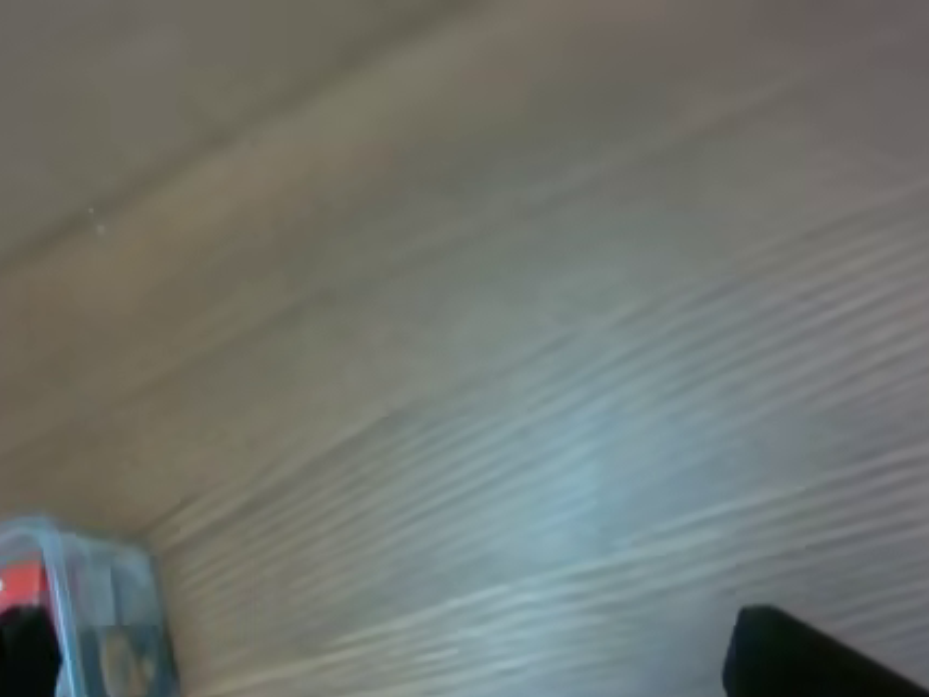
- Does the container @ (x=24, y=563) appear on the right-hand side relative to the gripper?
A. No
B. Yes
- A
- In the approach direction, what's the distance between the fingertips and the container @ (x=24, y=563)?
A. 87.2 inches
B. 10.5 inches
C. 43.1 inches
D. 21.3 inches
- B
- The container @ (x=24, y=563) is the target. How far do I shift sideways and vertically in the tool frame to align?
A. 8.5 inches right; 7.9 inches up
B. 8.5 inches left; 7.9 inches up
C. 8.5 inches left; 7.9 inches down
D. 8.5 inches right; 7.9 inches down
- C
